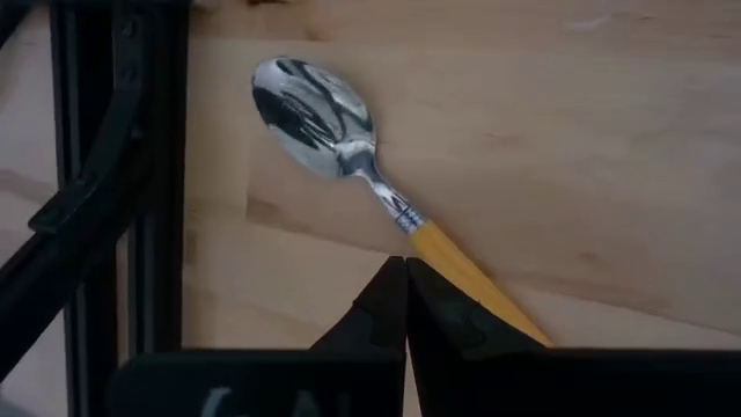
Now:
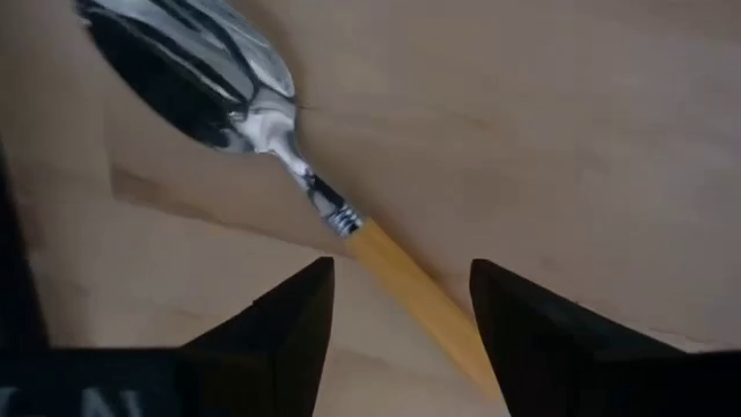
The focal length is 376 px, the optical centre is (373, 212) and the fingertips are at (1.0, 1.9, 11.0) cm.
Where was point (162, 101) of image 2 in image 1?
[290, 143]
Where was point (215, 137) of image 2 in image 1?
[320, 167]
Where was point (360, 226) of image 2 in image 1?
[422, 225]
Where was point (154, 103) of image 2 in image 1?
[285, 145]
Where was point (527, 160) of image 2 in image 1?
[555, 167]
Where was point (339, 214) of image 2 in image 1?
[405, 216]
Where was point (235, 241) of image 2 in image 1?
[327, 250]
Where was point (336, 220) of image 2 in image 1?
[403, 221]
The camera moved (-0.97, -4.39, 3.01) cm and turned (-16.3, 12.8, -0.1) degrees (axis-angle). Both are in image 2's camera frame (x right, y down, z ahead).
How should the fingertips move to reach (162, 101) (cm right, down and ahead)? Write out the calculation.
Match in image 1: (290, 143)
Lens distortion: small
Without the rotation = (290, 143) rotated by (16.3, -12.8, 0.1) degrees = (181, 10)
Parallax in y = 10 - 101 = -91 px
Pixels from centre = 10 - 212 = -202 px
Depth = (focal length * move down - pixels from centre * move ahead) / parallax = (376 * (-4.39) - (-202) * 3.01) / (-91) = (-1650.64 - (-608.02)) / (-91) = -1042.62 / (-91) = 11.5 cm
Right of the camera = (x - centre x) * depth / focal length = (162 - 373) * 11.5 / 376 = -6.5 cm
Down from the camera = (y - centre y) * depth / focal length = (101 - 212) * 11.5 / 376 = -3.4 cm
From the fingertips = (right, down, depth) - fingertips = (-6.5, -3.4, 11.5) - (1.0, 1.9, 11.0) = (-7.5, -5.3, 0.5) cm
Between the fingers? no
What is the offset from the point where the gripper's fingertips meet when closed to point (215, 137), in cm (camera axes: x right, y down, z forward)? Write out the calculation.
Match in image 1: (320, 167)
Lens distortion: small
Without the rotation = (320, 167) rotated by (16.3, -12.8, 0.1) degrees = (221, 44)
Parallax in y = 44 - 137 = -93 px
Pixels from centre = 44 - 212 = -168 px
Depth = (focal length * move down - pixels from centre * move ahead) / parallax = (376 * (-4.39) - (-168) * 3.01) / (-93) = (-1650.64 - (-505.68)) / (-93) = -1144.96 / (-93) = 12.3 cm
Right of the camera = (x - centre x) * depth / focal length = (215 - 373) * 12.3 / 376 = -5.2 cm
Down from the camera = (y - centre y) * depth / focal length = (137 - 212) * 12.3 / 376 = -2.5 cm
From the fingertips = (right, down, depth) - fingertips = (-5.2, -2.5, 12.3) - (1.0, 1.9, 11.0) = (-6.2, -4.4, 1.3) cm
Between the fingers? no
